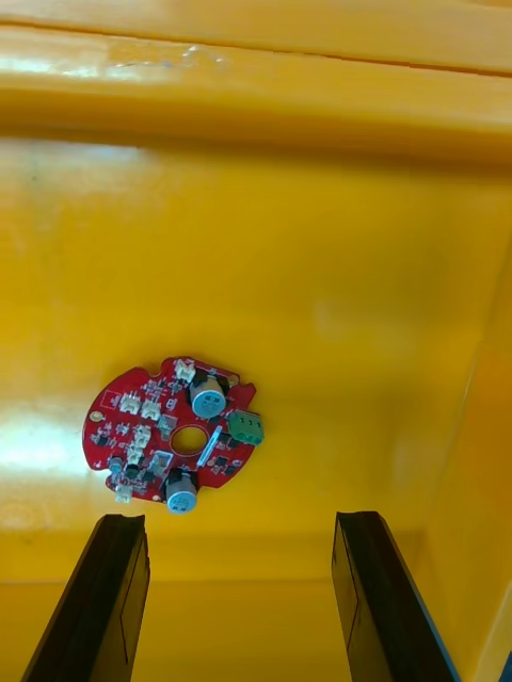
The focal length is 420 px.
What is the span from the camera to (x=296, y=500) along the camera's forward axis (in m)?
0.253

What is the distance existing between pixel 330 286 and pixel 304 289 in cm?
1.3

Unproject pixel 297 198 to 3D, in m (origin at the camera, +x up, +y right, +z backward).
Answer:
(0.060, 0.023, -0.189)

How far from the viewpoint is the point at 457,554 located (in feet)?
0.778

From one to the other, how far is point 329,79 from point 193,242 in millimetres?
95

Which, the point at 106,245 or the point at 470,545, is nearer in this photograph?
the point at 106,245

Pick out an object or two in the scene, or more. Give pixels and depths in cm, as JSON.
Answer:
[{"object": "round red circuit board", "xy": [177, 443], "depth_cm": 22.6}]

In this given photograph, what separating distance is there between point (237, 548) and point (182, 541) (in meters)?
0.035

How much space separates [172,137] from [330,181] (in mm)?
71

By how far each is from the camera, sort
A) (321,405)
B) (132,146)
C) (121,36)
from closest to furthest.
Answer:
(121,36) < (132,146) < (321,405)

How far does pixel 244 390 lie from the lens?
0.714 ft

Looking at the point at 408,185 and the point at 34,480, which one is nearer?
the point at 408,185

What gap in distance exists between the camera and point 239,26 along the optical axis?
4.35 inches

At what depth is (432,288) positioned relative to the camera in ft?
0.686

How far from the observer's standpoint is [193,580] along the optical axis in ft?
0.889

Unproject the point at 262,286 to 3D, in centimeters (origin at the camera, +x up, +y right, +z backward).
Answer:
(2.2, 0.8, -20.3)

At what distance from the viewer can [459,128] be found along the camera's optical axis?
12.5cm

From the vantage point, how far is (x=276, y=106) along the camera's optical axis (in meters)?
0.119
